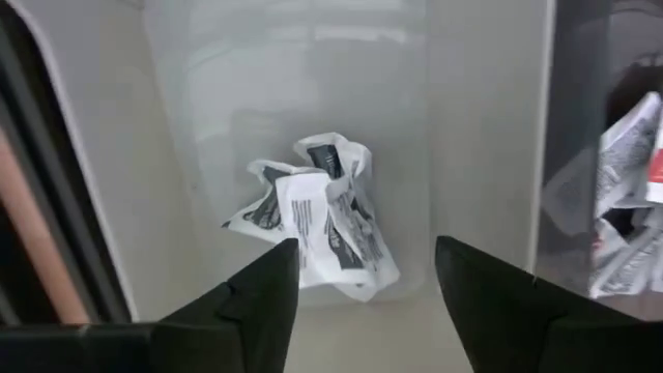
1. Give me the in-plane correction for aiming the gripper at the white packet @ <329, 263>.
12mm to the left / 23mm down.
2. How far to go forward till I'm level with the white packet @ <329, 263>?
~27mm.
